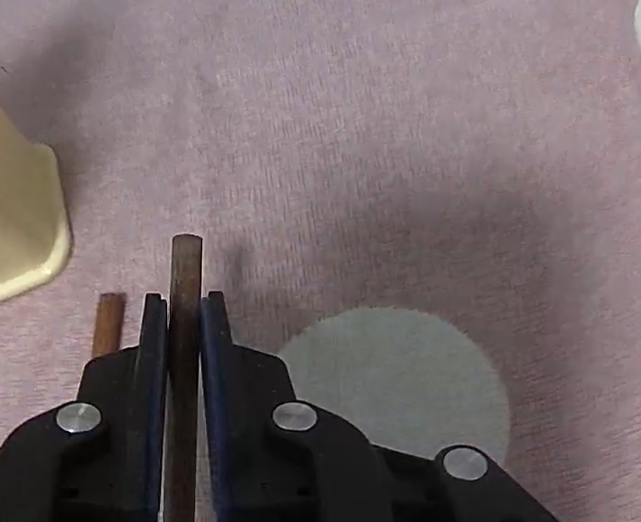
Question: between pixel x=222, y=236 and pixel x=600, y=485 which is further from camera
Answer: pixel x=222, y=236

Question: Estimate the distance from the camera to pixel x=244, y=29. I need it in cm. Round it.
Answer: 20

Question: How much distance separates the camera from pixel x=513, y=103 (cm)? Round it.
Answer: 17

Question: Find the difference in distance from the camera, pixel x=75, y=73 versus pixel x=469, y=170. I need it in cm. Round it.
Answer: 5

Question: From where this photo was taken, how far away is pixel x=331, y=158 (cm)? Round it.
Answer: 17

